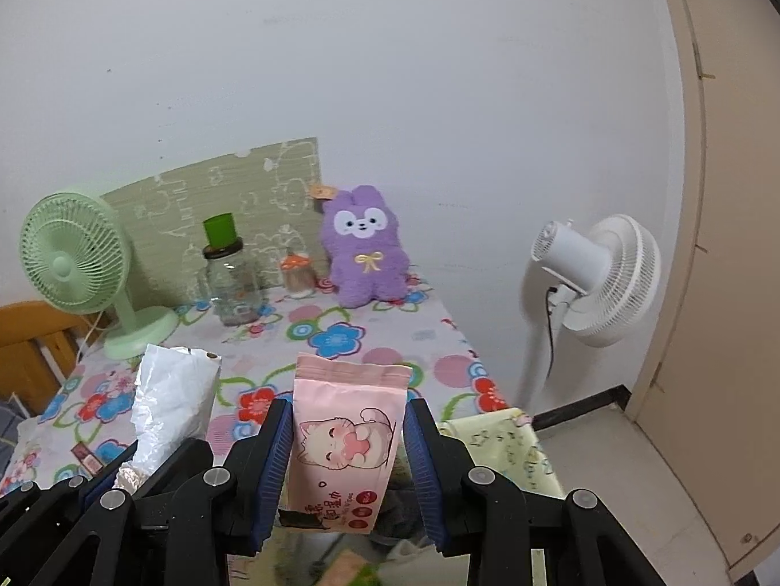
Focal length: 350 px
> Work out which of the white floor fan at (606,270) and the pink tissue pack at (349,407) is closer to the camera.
pink tissue pack
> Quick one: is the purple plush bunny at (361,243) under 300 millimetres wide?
yes
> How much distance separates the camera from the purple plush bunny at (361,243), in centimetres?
57.3
